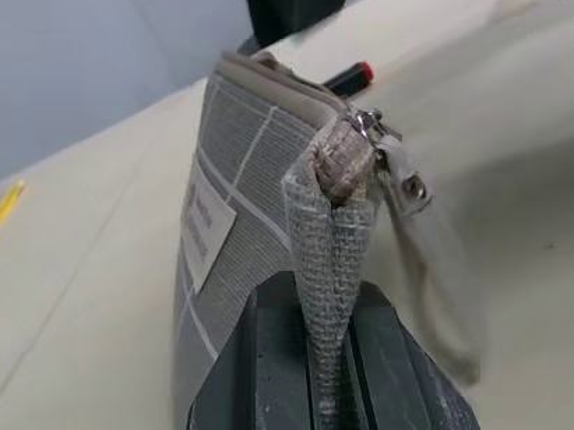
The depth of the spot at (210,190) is one hundred eighty-one millimetres.
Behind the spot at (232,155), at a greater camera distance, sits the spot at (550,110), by one hundred thirty-six millimetres.
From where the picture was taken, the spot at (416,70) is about four hundred forty-six millimetres away.
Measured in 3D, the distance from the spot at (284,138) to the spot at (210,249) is fifty-two millimetres.
